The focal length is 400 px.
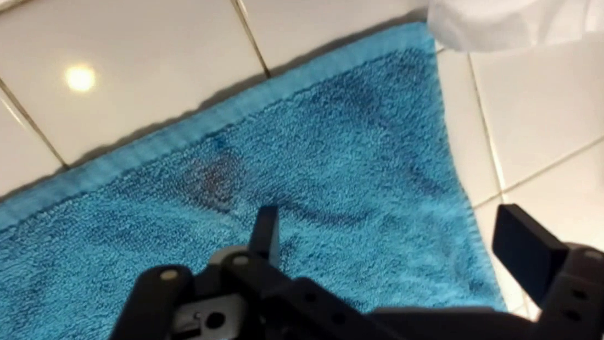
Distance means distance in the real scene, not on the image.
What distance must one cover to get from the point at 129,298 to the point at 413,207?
0.641 ft

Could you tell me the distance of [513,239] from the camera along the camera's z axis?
0.144 metres

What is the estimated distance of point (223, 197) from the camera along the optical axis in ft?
0.745

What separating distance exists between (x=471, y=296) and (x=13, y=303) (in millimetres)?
294

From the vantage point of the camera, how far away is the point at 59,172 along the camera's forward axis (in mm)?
206

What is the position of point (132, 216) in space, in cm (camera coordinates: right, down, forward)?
(-9.1, 2.5, 21.8)

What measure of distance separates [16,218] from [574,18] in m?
0.328

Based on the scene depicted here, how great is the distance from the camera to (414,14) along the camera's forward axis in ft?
0.712

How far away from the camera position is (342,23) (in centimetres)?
21.0

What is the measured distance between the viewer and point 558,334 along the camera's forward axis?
0.251 feet

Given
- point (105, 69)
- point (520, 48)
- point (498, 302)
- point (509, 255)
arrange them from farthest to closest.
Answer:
1. point (498, 302)
2. point (520, 48)
3. point (105, 69)
4. point (509, 255)

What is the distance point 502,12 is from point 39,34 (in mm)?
235

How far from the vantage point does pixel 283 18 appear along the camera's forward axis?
203mm

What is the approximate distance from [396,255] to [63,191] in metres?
0.199

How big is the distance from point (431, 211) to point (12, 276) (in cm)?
24.3

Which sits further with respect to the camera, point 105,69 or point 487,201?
point 487,201

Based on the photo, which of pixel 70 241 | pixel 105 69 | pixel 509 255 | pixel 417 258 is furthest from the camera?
pixel 417 258

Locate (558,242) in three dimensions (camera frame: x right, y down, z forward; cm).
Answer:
(8.1, 2.3, 12.6)

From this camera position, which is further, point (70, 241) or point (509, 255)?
point (70, 241)

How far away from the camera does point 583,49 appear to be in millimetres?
249

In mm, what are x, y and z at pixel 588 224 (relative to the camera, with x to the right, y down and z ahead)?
(223, 43, 307)

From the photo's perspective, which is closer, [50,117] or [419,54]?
[50,117]

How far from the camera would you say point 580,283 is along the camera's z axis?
0.311 feet
